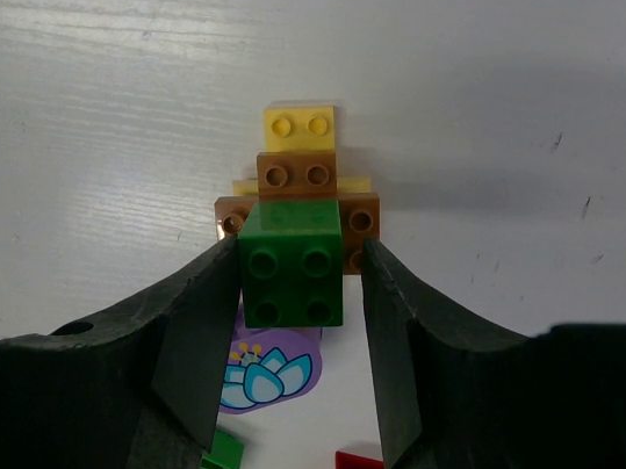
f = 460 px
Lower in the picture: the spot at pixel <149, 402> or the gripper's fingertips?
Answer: the spot at pixel <149, 402>
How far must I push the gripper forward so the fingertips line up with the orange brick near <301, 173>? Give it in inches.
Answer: approx. 1.8 inches
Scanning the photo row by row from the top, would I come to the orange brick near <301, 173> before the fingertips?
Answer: yes
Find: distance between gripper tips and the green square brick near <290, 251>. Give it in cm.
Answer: approx. 1.0 centimetres
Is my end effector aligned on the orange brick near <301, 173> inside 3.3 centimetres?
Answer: yes
